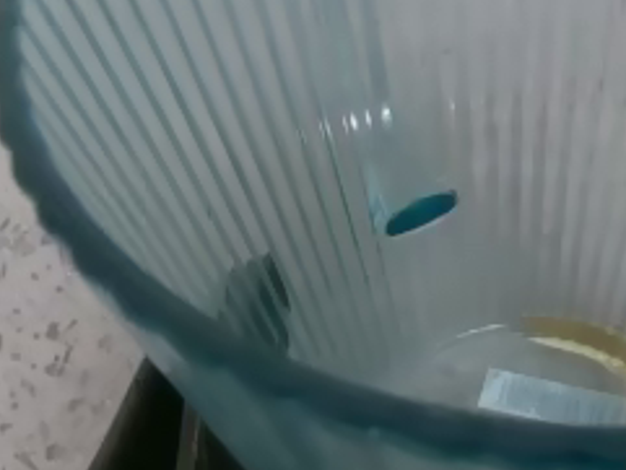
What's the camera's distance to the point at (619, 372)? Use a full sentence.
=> The point at (619, 372) sits 15.2 centimetres from the camera.
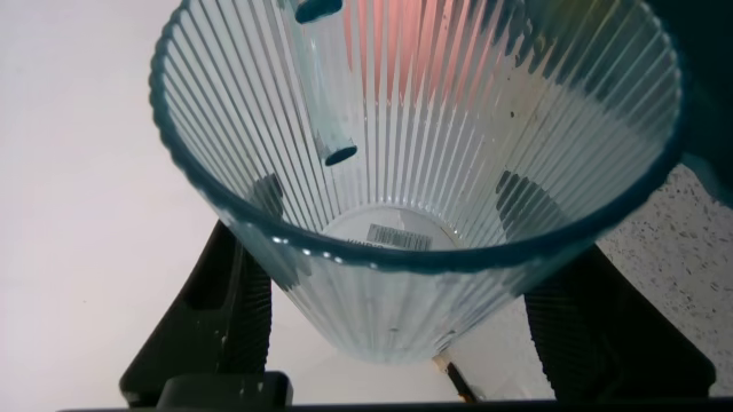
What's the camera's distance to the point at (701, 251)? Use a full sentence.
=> The point at (701, 251) sits 20.7 centimetres from the camera.
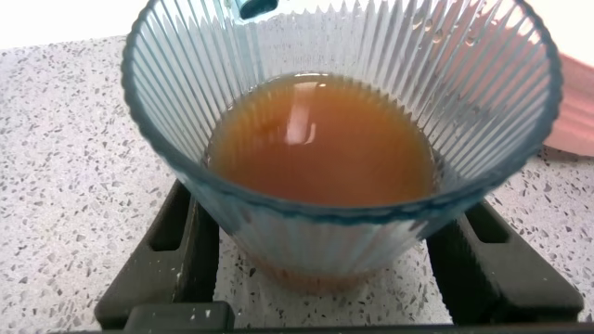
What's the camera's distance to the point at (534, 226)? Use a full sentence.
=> The point at (534, 226) sits 14.9 centimetres from the camera.
